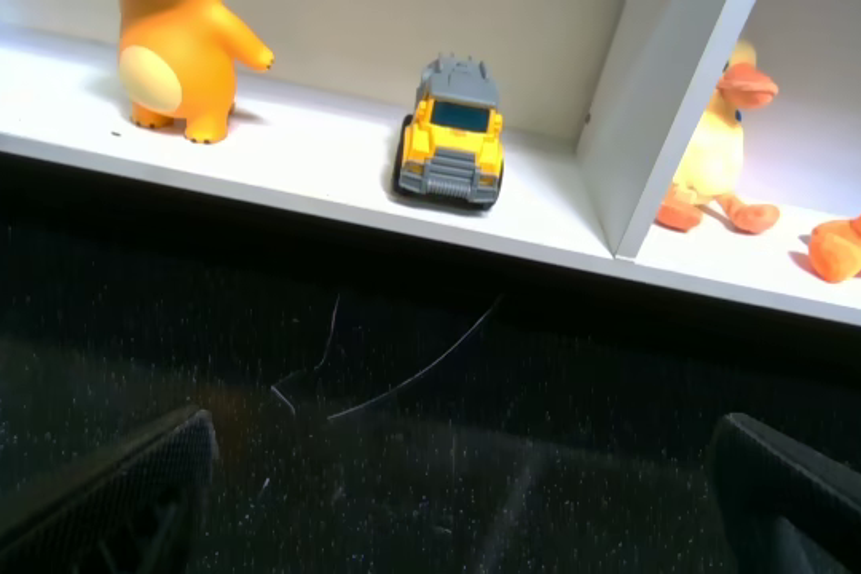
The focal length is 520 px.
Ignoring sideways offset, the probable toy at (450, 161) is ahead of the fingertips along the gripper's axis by 21.6 cm.
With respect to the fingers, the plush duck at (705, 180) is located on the right.
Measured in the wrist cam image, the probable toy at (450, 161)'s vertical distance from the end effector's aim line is 0.9 cm up.
